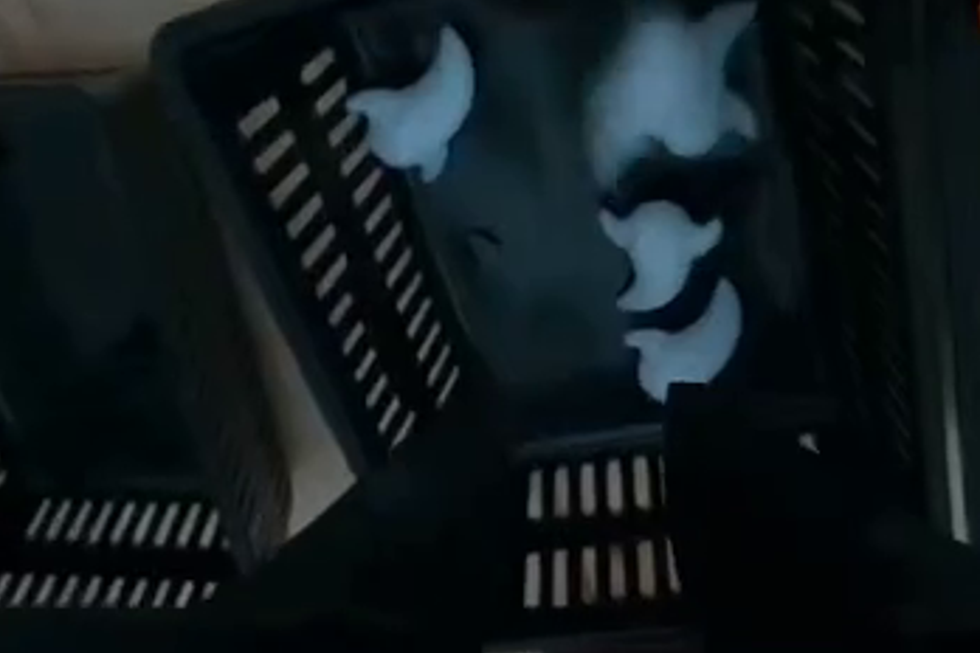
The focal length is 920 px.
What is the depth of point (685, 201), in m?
0.181
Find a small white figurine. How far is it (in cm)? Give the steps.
Location: (415, 116)
Opposite edges: (372, 152), (474, 77)
Size in pixels = √((474 - 372)² + (152 - 77)²) = 127 px
Physical size ≈ 2.5 cm
Distance = focal length · physical size / size in pixels = 920 · 2.5 / 127 = 18.1 cm
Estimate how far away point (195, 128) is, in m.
0.142
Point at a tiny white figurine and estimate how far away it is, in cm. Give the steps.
Location: (685, 356)
Opposite edges: (638, 374), (739, 318)
Size in pixels = √((739 - 638)² + (374 - 318)²) = 115 px
Physical size ≈ 2.6 cm
Distance = focal length · physical size / size in pixels = 920 · 2.6 / 115 = 20.8 cm
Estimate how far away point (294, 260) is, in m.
0.160
